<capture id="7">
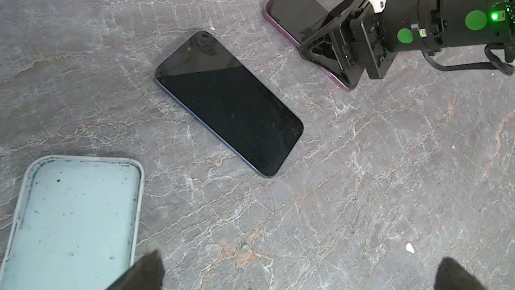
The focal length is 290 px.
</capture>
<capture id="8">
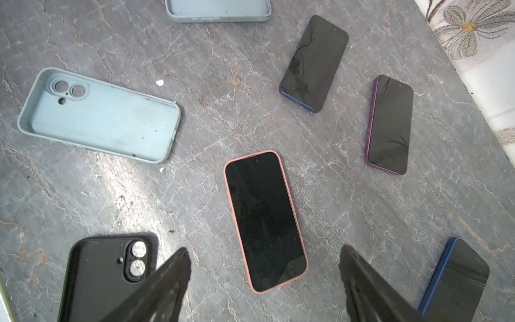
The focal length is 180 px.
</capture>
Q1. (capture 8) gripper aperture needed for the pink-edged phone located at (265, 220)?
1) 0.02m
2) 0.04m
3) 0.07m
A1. 3

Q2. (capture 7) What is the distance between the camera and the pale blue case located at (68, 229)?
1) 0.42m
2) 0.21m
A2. 2

